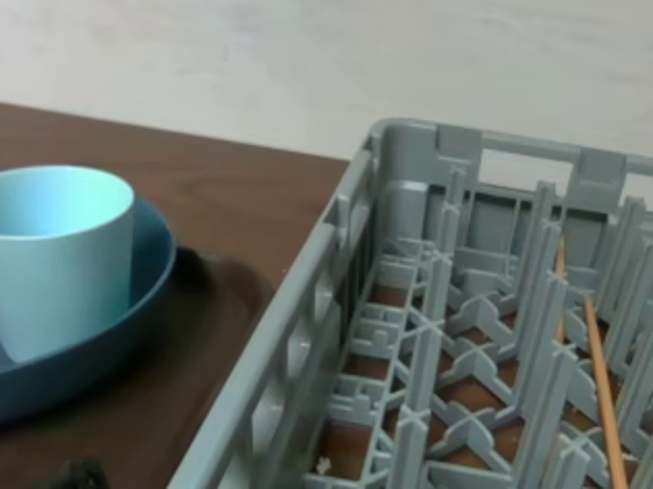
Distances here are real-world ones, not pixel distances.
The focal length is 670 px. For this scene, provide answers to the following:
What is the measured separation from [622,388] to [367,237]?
0.548 feet

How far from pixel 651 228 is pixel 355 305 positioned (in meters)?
0.201

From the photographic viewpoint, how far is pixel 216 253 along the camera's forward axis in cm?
47.3

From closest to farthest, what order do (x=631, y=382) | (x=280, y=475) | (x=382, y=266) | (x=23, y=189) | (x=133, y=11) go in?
(x=280, y=475)
(x=631, y=382)
(x=23, y=189)
(x=382, y=266)
(x=133, y=11)

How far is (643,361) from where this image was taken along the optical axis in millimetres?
313

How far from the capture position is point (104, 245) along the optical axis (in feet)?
1.045

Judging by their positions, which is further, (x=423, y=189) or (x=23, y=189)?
(x=423, y=189)

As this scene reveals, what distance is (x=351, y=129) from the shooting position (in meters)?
0.611

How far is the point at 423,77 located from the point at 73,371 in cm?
37.9

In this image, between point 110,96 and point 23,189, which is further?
point 110,96

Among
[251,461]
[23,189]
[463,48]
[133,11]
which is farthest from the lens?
[133,11]

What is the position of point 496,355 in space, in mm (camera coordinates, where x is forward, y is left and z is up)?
(362, -94, -61)

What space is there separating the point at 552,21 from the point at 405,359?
0.321m

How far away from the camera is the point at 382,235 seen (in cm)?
44.7

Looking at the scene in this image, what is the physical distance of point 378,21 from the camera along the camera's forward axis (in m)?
0.562

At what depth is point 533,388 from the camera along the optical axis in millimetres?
320

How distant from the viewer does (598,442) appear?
308 millimetres

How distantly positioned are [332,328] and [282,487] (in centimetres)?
8.5

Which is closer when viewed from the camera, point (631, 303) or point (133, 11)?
point (631, 303)

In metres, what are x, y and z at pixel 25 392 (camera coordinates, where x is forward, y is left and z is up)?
(0.301, 0.125, -0.063)

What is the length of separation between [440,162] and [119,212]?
0.676 feet

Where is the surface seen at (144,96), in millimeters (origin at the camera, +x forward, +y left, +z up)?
(651, 164, 135)

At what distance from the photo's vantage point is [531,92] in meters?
0.552
